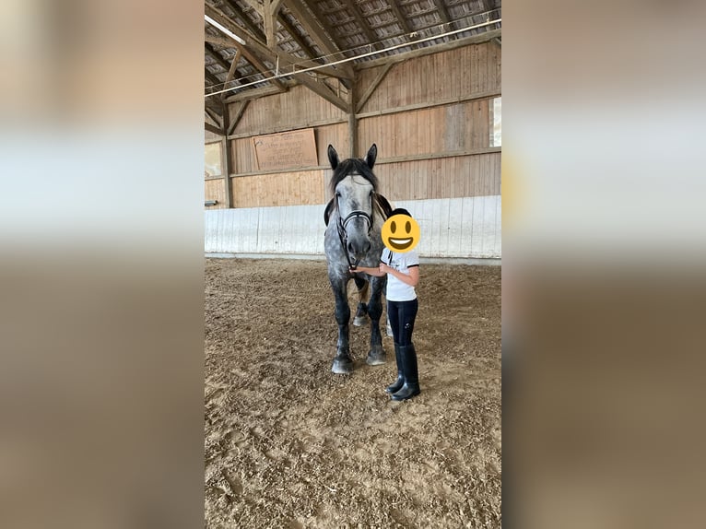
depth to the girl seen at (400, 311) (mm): 3107
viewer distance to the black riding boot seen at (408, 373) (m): 3.193
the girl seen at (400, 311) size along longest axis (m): 1.431
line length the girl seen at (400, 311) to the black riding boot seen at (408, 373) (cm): 50.5
